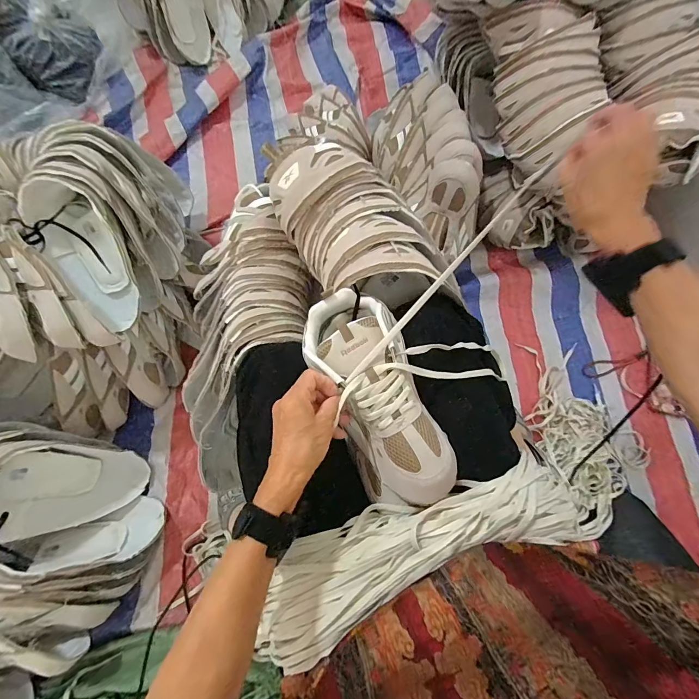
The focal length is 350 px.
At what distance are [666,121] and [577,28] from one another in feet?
0.746

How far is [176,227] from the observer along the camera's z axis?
2.186 feet

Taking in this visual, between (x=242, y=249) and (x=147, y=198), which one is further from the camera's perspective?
(x=147, y=198)

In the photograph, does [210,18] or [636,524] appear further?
[210,18]

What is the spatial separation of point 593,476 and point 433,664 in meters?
0.553

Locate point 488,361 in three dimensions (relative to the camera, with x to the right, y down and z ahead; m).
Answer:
(0.204, 0.017, 0.518)

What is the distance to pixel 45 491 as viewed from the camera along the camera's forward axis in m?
0.573

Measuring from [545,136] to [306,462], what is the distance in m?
0.641

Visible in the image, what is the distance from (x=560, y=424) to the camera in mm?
695

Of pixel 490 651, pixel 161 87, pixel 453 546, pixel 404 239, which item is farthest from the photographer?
pixel 161 87

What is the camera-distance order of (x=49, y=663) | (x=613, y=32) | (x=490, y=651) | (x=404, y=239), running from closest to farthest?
1. (x=490, y=651)
2. (x=404, y=239)
3. (x=49, y=663)
4. (x=613, y=32)

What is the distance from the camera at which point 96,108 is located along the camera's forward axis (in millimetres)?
899

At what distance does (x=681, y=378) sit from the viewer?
0.279 m

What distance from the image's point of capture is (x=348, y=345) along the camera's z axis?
0.401m

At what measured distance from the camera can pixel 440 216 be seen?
0.685 meters

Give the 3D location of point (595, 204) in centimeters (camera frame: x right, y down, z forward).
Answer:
(22.7, -13.4, 32.5)

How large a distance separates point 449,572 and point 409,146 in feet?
2.441

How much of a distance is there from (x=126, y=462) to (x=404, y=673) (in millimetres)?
585

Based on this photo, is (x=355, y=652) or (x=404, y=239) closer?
(x=355, y=652)

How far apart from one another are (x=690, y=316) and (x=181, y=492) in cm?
75.5

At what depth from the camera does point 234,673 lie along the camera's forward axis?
24.6 centimetres

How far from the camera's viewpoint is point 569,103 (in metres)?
0.568

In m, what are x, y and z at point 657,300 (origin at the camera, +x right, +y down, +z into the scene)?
(0.256, -0.041, 0.293)
